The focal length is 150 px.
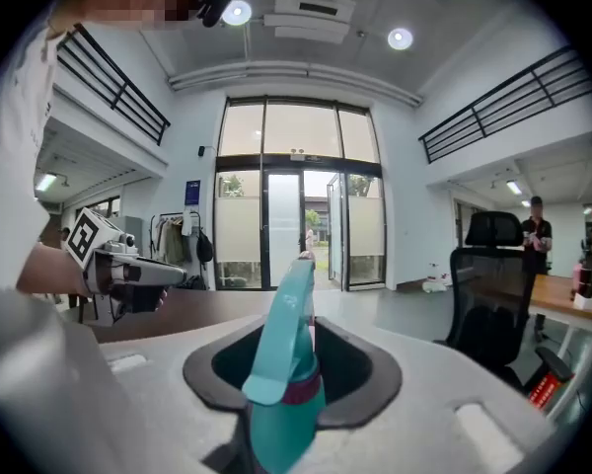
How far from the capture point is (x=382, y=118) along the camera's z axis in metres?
2.626

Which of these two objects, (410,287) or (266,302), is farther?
(410,287)

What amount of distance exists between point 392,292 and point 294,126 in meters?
3.815

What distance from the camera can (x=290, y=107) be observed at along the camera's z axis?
107.61 inches

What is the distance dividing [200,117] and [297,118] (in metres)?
1.973

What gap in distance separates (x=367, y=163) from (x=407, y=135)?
1.383m

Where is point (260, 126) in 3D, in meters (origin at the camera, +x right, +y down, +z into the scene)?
(-0.705, -2.250, 2.651)

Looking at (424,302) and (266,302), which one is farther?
(424,302)

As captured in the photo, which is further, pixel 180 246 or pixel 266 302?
pixel 180 246

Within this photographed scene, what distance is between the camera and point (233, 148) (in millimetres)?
2602

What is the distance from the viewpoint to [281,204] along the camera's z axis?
2.686 meters

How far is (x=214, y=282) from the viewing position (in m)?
2.453

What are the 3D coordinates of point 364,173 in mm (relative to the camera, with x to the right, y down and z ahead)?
(1390, -1305, 2791)

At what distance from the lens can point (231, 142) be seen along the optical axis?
259.8 cm

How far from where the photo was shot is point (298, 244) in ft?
8.891

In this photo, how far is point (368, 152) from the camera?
2917 millimetres

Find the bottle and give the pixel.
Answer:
(284, 378)

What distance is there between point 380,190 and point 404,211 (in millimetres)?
661
